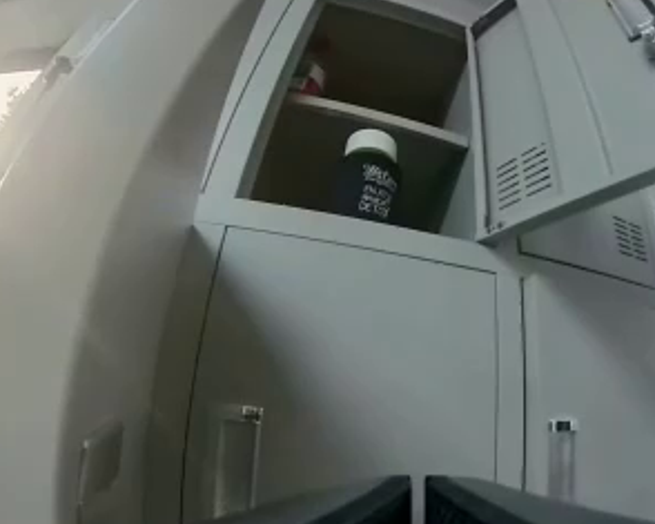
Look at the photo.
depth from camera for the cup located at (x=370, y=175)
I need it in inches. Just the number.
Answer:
14.6
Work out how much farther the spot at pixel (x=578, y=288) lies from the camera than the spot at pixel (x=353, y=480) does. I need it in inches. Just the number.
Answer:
3.2
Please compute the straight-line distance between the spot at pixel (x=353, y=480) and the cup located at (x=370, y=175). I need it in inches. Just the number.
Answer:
11.9
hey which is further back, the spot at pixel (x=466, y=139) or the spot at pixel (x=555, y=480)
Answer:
spot at pixel (x=466, y=139)
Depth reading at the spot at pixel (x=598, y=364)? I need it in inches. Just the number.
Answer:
10.7
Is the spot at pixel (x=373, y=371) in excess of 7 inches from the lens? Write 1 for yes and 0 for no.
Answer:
1
